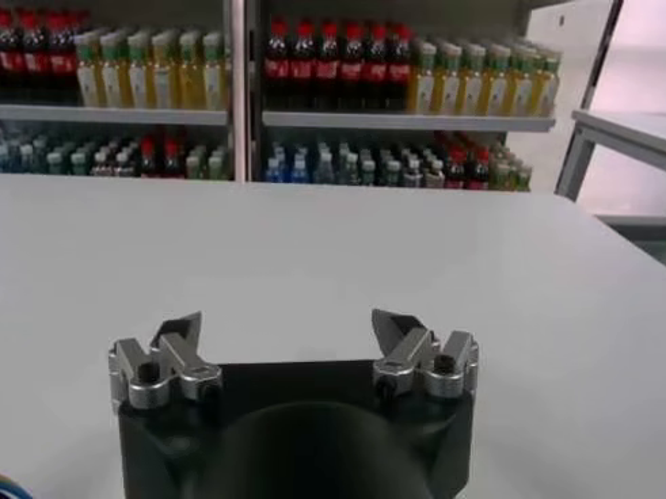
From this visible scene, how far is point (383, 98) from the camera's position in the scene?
1.345 meters

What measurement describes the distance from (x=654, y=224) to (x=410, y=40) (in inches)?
71.62

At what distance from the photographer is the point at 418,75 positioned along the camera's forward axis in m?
1.308

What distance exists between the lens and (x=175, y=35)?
1283 millimetres

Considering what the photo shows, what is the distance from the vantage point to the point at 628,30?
1836 millimetres

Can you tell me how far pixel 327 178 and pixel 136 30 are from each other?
2.552ft

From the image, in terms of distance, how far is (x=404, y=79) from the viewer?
132.1 centimetres

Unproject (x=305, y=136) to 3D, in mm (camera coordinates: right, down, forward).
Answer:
(-98, -396, 1554)

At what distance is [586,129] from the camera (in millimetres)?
1190

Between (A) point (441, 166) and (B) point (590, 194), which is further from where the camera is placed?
(B) point (590, 194)

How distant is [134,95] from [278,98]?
1.381 feet

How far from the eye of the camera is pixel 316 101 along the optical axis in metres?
1.332

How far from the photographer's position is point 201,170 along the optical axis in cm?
137.3

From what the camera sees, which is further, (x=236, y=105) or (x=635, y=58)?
(x=635, y=58)

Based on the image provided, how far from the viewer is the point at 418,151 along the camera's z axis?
5.088ft

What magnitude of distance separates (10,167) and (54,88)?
0.289 metres

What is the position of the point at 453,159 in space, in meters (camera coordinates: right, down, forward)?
(0.376, -0.283, 1.430)

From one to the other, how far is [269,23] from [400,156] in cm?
59.2

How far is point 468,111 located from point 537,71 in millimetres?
214

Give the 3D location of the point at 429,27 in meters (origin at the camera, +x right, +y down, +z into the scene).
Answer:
(0.320, -0.745, 1.520)

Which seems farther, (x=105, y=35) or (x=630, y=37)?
(x=630, y=37)
